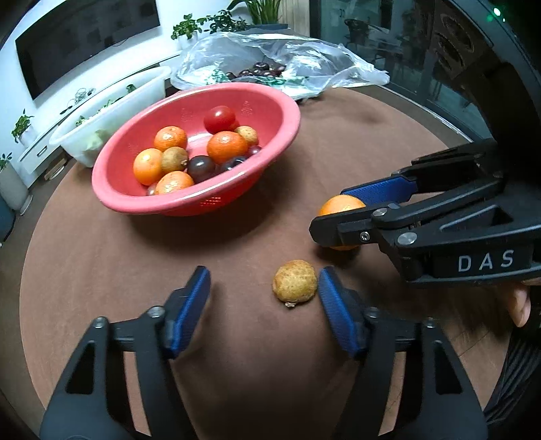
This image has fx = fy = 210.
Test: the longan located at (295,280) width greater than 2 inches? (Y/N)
N
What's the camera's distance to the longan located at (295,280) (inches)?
4.4 inches
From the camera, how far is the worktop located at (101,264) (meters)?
0.146 meters
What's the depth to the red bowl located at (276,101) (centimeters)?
17.4 centimeters
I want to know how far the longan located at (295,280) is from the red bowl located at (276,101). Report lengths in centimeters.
15.6 centimeters
